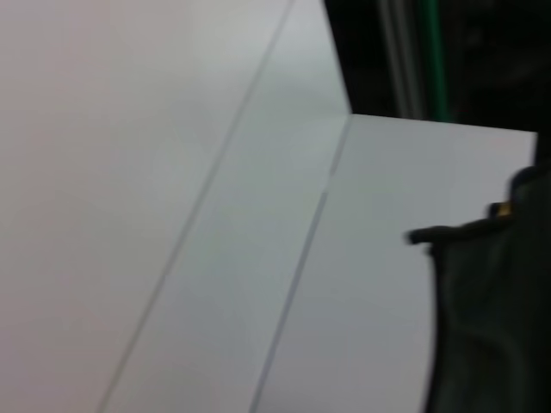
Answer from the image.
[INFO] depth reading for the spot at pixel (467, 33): 2949 mm
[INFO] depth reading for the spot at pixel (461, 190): 1059 mm
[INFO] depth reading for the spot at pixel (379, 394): 881 mm
